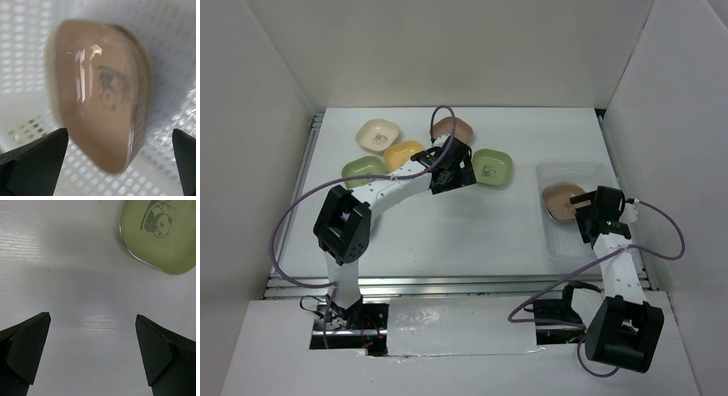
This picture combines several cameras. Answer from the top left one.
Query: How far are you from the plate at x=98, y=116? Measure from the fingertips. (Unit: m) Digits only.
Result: 0.091
